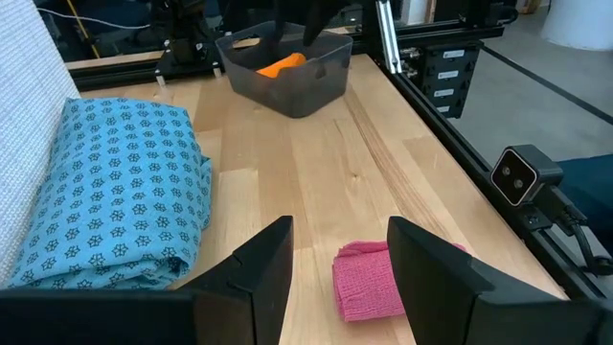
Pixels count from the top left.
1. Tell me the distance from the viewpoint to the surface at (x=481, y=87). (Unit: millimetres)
Looks like 2424 mm.
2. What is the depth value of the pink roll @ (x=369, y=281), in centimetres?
25.9 cm.
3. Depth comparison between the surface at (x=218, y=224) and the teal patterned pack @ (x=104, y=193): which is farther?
The surface at (x=218, y=224) is more distant.
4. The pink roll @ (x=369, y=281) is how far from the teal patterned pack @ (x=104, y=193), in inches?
It comes to 10.4 in.
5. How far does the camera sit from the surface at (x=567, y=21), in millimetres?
Estimated at 2766 mm.
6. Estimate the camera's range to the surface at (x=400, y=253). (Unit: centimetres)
The surface at (x=400, y=253) sits about 9.3 cm away.
